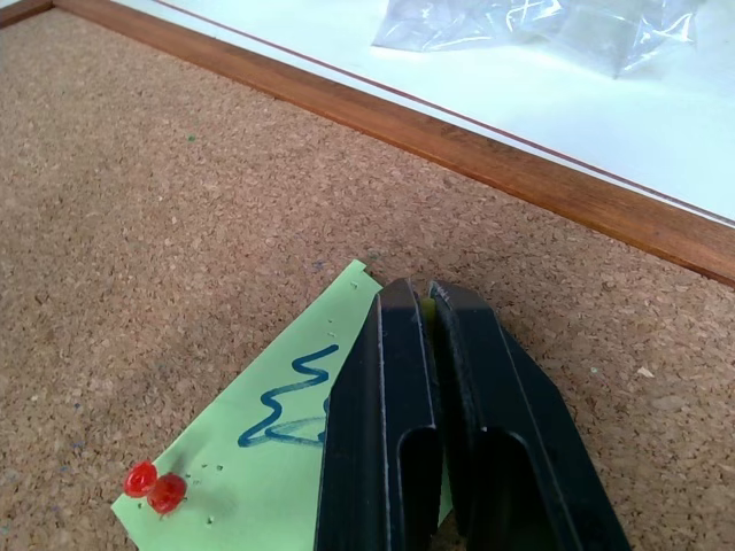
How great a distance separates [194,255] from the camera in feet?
0.428

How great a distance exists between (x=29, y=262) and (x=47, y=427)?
5.6 cm

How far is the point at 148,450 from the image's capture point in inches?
3.88

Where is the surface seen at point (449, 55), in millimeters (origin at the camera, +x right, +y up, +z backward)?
(39, 99, -204)

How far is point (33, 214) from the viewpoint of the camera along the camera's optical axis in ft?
0.476

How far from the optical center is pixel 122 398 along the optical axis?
106mm

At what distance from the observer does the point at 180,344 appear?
0.114 metres

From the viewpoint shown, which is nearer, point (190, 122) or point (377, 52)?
point (190, 122)

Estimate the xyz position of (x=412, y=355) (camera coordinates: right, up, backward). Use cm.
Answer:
(0.8, -1.2, -6.9)

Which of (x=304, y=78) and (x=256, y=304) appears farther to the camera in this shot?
(x=304, y=78)

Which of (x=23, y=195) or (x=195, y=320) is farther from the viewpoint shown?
(x=23, y=195)

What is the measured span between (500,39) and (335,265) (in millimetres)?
152

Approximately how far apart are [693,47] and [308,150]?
0.175 m

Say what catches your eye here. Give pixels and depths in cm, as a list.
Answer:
- green note (260,454): 9.6 cm

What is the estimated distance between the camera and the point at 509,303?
0.116m

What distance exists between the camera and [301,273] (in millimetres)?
125

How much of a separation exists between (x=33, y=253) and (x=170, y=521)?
0.308ft

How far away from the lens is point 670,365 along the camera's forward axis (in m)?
0.104
